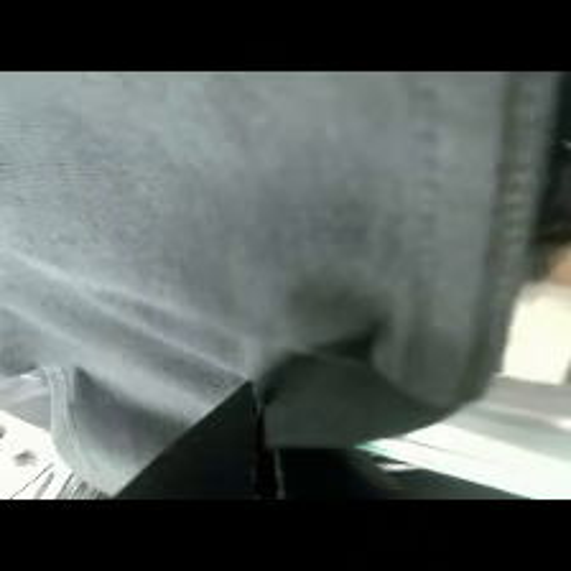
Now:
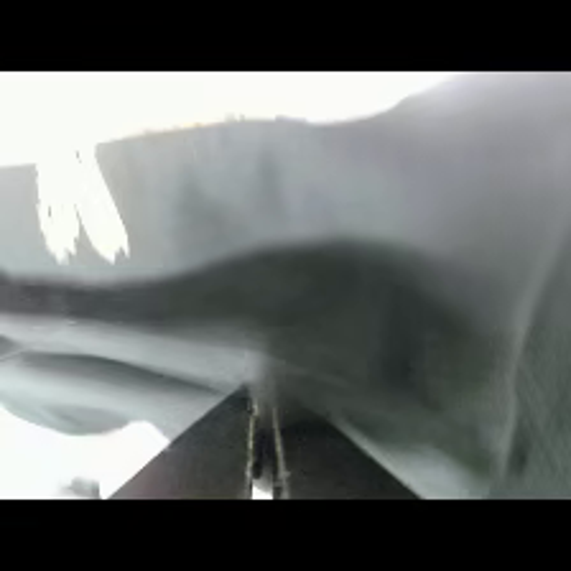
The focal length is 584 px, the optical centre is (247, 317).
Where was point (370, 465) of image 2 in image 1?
on the gripper
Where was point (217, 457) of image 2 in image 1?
on the gripper
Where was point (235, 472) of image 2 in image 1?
on the gripper
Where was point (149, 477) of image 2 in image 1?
on the gripper
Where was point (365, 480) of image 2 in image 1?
on the gripper
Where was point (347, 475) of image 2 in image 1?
on the gripper
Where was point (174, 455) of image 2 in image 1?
on the gripper
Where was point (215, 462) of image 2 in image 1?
on the gripper
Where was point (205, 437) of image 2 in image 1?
on the gripper
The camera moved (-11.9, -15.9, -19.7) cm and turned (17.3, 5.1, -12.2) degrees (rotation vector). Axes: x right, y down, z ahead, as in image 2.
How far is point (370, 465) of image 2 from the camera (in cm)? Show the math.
Same point in image 1: it moves with the camera, so can't triangulate
Depth ≈ 11.3 cm
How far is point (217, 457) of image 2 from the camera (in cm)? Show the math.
Same point in image 1: it moves with the camera, so can't triangulate
Depth ≈ 11.3 cm
